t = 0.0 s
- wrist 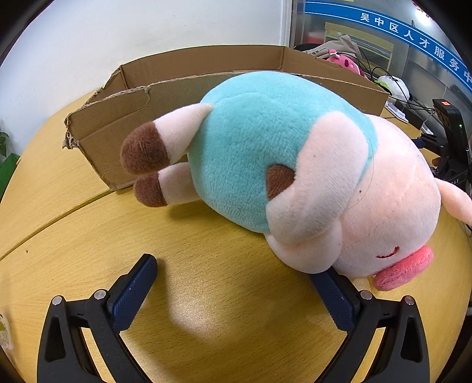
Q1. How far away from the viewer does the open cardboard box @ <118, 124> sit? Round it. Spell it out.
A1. nine centimetres

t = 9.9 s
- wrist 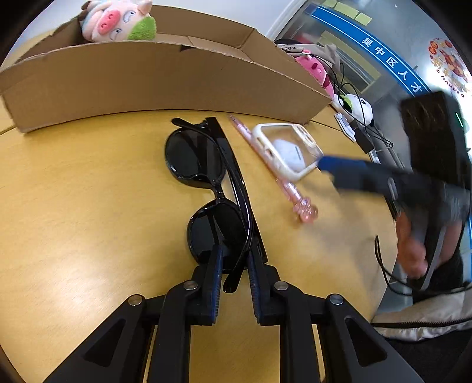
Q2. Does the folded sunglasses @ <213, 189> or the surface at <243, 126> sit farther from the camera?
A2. the surface at <243, 126>

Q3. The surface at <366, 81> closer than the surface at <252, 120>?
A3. no

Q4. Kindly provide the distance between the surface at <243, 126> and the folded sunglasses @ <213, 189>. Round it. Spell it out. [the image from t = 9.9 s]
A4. ten centimetres

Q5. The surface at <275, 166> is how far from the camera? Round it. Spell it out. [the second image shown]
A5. nineteen centimetres

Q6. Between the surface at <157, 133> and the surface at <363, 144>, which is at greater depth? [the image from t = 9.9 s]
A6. the surface at <363, 144>

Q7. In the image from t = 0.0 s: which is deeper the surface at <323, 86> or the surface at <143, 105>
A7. the surface at <323, 86>

